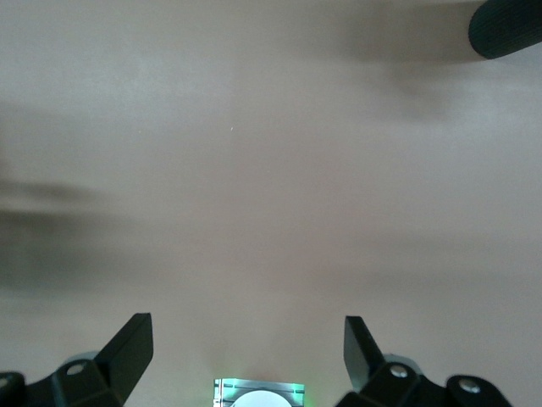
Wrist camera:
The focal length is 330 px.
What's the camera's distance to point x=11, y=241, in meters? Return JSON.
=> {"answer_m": 0.662}
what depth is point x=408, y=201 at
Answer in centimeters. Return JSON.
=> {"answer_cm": 62.3}
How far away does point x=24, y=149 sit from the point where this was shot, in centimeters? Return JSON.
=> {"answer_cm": 62.5}
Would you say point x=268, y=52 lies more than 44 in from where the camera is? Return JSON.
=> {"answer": false}
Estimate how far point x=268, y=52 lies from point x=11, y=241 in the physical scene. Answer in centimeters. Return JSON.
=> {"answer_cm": 63.4}
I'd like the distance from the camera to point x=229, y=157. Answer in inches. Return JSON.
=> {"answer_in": 24.3}
